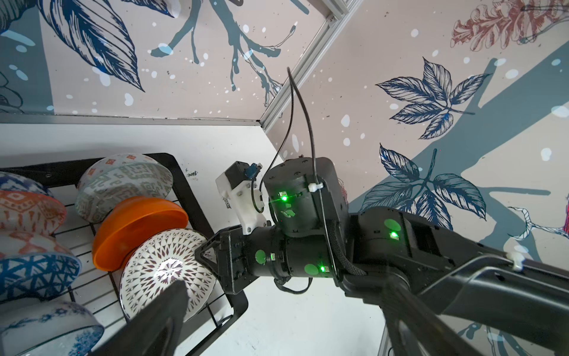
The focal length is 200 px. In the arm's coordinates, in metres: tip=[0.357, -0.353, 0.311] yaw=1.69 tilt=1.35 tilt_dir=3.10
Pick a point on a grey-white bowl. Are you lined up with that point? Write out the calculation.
Grey-white bowl: pixel (123, 185)
Where the gripper would land if lowered vertically: below the image
Gap right in the image ≈ -0.122 m
Gap up in the image ≈ 0.167 m
Image right, in the arm's axes = (cos(yaw), sin(yaw)) = (cos(1.69), sin(1.69)) = (-0.119, 0.993)
Image up, in the arm's axes = (-sin(yaw), cos(yaw)) = (-0.993, -0.119)
Move = gap right × image right + gap up × image up = -0.122 × (-0.119, 0.993) + 0.167 × (-0.993, -0.119) = (-0.151, -0.141) m
Target = tip + move = (0.357, -0.353) + (-0.151, -0.141) = (0.206, -0.494) m
Distance to move = √((-0.151)² + (-0.141)²) = 0.207 m
Lined up (within 0.02 m)? 0.207 ≥ 0.02, so no
